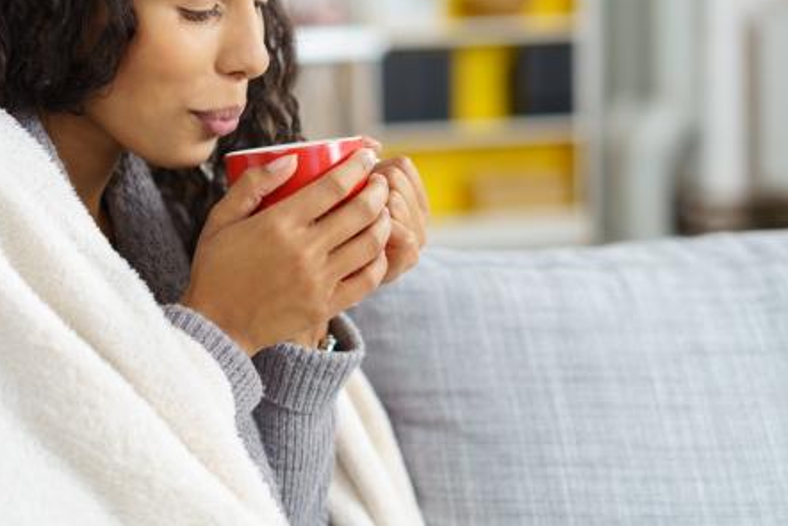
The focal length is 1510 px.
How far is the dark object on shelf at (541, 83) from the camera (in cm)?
568.8
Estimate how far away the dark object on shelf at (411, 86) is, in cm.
563.3
